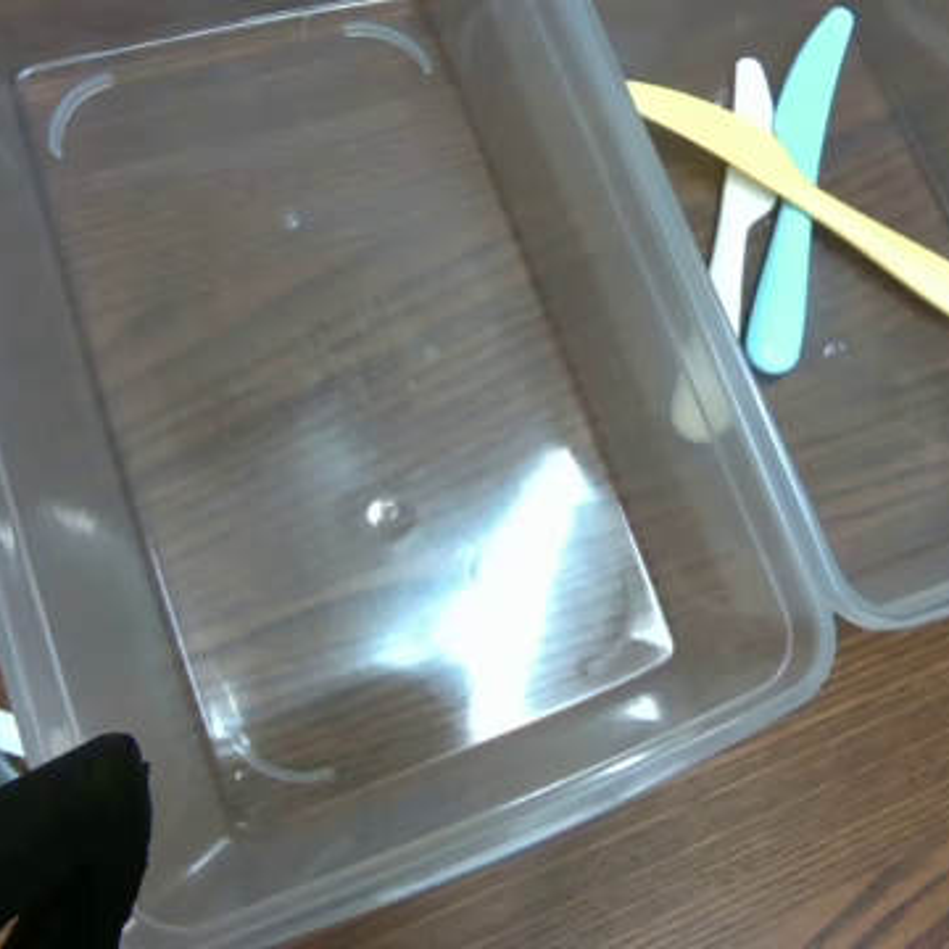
Q: Which way should I slide the picture under the crop box to centre the yellow knife seen at (720,133), right or left?
[A] right
[B] left
A: [B] left
Q: Suppose someone pokes the light blue knife seen at (810,88) so it slides right in the picture; does it go away from the centre or toward the centre of the frame?
[A] toward the centre
[B] away from the centre
A: [B] away from the centre
